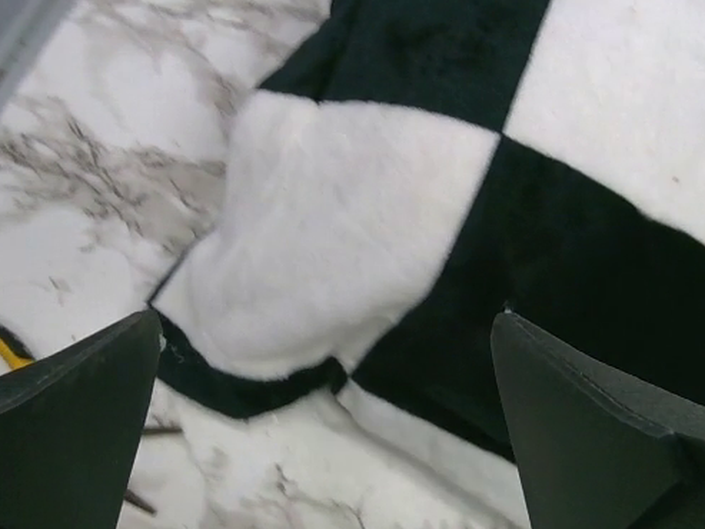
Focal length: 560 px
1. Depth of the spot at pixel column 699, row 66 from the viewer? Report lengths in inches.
9.7
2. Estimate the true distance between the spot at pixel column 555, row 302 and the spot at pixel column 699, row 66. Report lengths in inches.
5.0
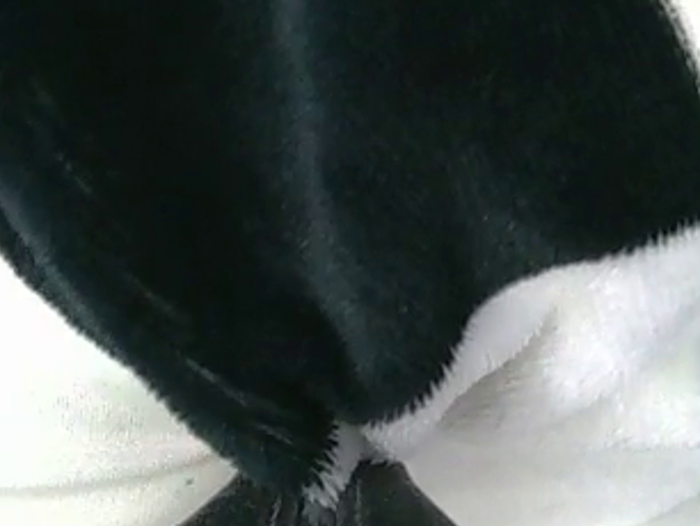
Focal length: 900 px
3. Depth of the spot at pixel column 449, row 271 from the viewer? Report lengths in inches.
4.7
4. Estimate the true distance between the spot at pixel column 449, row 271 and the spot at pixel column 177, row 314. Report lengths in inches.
1.5
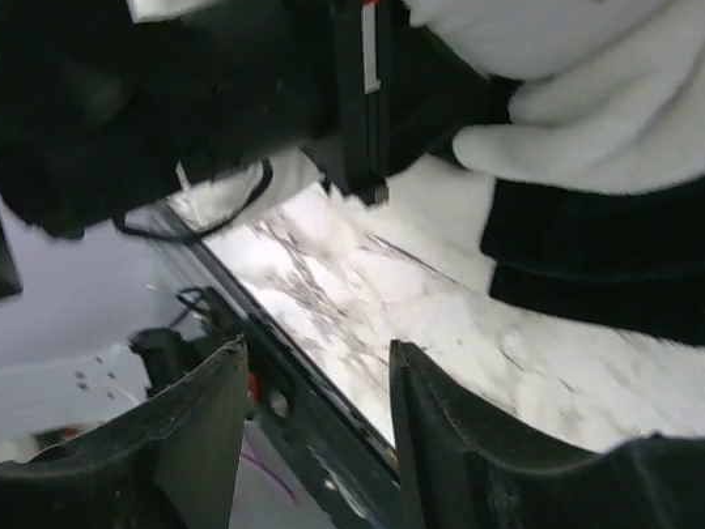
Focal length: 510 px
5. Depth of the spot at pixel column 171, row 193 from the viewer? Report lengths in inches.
6.9
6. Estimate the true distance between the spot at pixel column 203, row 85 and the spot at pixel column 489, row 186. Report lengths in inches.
6.7
